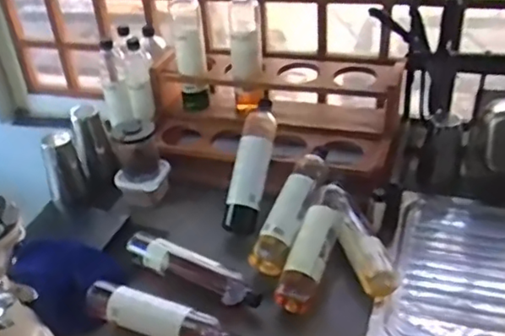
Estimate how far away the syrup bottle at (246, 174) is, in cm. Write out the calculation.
Opposite edges: (266, 97), (236, 235)
Real size ~ 27.8 cm
Size in pixels = sqrt((266 - 236)**2 + (235 - 97)**2) = 141 px
Focal length ~ 610 px
Distance from the camera = focal length * real size / size in pixels = 610 * 27.8 / 141 = 120.3 cm
